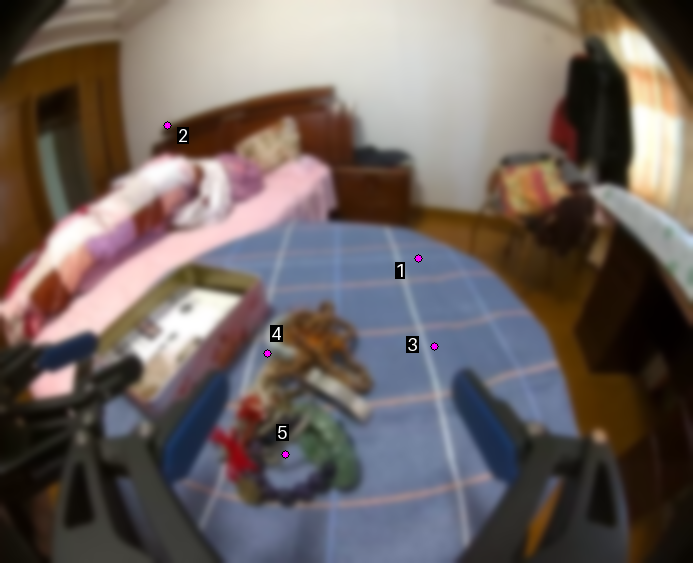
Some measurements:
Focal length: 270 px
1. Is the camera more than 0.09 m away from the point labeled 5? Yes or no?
Yes
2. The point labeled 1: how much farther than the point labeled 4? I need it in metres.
0.131 m
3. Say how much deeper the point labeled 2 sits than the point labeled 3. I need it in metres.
1.662 m
